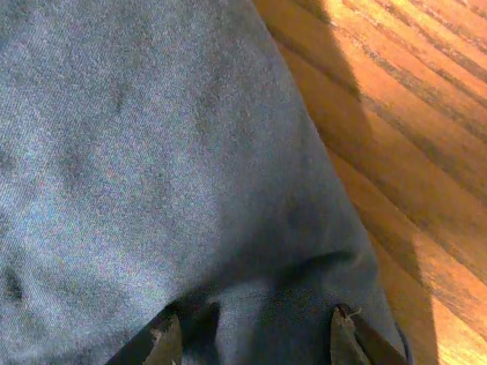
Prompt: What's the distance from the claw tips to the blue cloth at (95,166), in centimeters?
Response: 6.6 centimeters

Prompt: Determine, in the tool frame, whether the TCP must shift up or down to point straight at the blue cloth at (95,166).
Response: up

